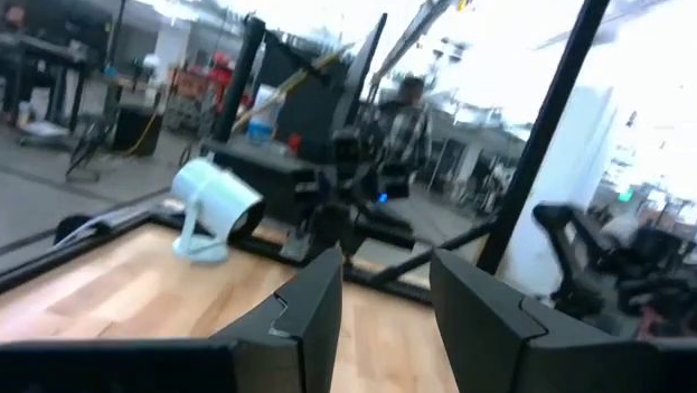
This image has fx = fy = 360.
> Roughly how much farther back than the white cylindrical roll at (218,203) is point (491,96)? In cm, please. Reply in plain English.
It's 349 cm deeper.
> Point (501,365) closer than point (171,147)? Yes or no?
yes
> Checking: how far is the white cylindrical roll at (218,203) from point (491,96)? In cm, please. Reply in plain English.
It comes to 414 cm.
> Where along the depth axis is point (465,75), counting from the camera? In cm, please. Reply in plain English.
About 421 cm.
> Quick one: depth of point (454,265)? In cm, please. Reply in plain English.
Approximately 9 cm.
